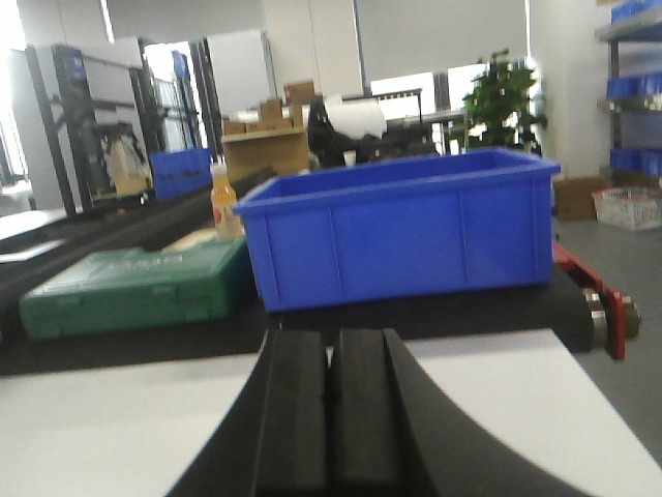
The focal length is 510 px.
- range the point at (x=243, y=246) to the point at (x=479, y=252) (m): 0.434
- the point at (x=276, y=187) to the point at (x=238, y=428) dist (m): 0.961
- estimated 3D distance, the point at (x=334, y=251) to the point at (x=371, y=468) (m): 0.696
